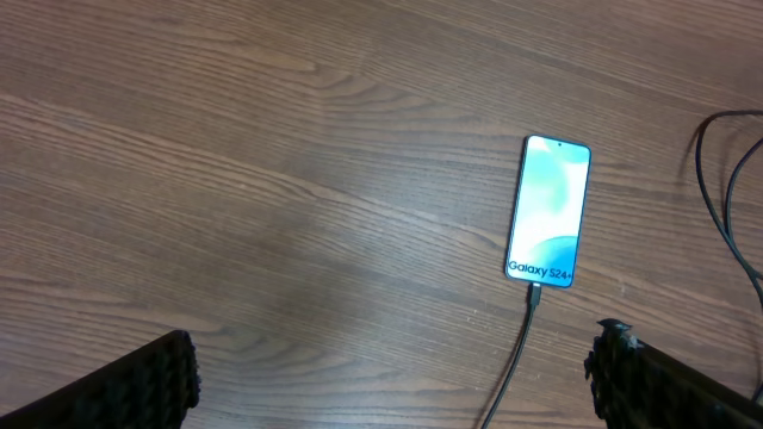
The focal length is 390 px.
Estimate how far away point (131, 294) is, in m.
0.38
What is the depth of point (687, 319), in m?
0.43
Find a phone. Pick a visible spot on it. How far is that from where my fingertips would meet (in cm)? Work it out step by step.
Where the fingertips would meet: pixel (378, 352), depth ≈ 9.5 cm
Phone: pixel (541, 254), depth ≈ 41.1 cm
Forward = object depth − fingertip depth = 41.1 − 9.5 = 31.6 cm
Right of the fingertips ≈ 17.0 cm
Down from the fingertips ≈ 0.8 cm
Total distance = √(forward² + right² + down²) = √(31.6² + 17.0² + 0.8²) = 35.9 cm
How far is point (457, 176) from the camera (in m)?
0.41
